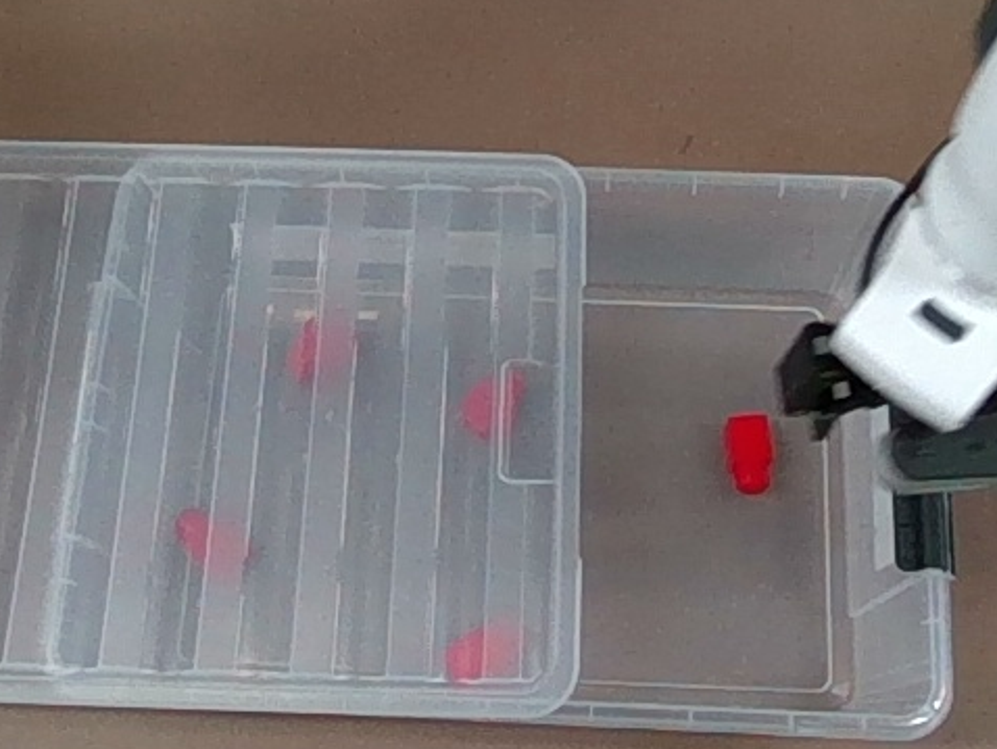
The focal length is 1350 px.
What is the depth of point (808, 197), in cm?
118.4
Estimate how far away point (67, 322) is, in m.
0.949
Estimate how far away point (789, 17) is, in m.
1.247
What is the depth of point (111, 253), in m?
0.974
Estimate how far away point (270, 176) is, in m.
0.988
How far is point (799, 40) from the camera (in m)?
1.239
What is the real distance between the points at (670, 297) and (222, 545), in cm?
45.0
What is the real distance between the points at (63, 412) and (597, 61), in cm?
57.7
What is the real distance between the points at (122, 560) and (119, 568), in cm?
0.6
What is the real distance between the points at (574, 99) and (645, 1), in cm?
12.1
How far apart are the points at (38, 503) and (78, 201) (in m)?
0.222
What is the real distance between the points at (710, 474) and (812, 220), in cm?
24.8
